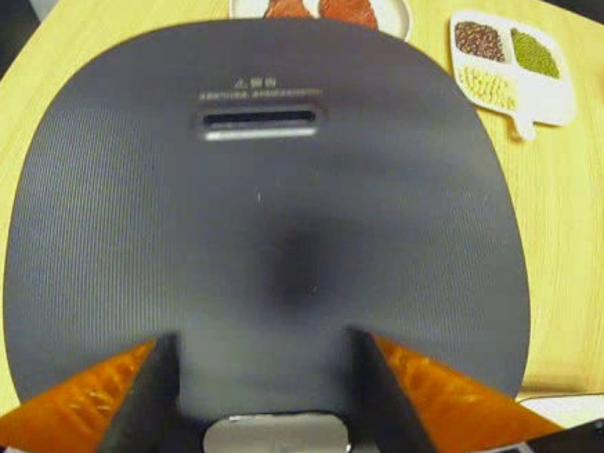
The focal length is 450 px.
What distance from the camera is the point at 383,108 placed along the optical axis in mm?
179

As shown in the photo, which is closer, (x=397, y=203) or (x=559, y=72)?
(x=397, y=203)

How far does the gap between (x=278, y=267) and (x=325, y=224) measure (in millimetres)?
25

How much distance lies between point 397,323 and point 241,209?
74 mm

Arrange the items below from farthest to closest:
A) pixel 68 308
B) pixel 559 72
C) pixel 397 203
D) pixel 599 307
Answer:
1. pixel 559 72
2. pixel 599 307
3. pixel 397 203
4. pixel 68 308

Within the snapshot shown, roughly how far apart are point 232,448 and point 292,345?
48 mm

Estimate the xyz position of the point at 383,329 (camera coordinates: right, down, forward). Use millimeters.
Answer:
(29, 42, 153)

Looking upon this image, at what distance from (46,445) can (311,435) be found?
90mm

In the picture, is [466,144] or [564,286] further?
[564,286]

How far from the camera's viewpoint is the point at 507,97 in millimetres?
418

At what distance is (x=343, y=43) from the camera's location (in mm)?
188

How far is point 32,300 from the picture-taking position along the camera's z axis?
0.467ft

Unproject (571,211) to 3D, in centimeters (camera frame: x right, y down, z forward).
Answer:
(28.3, -0.7, 40.3)

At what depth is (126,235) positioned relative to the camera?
15.4cm

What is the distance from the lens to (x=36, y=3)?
0.91m

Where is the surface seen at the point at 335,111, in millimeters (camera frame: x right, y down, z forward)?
(14, -53, 176)

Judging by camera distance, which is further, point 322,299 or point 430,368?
point 322,299

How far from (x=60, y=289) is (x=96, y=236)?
27 millimetres

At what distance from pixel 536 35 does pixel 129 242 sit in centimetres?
55.6

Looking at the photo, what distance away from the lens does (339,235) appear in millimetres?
161

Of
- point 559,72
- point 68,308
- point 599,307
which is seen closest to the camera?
point 68,308

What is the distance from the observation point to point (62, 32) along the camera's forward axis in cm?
43.9

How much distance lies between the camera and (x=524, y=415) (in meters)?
0.10
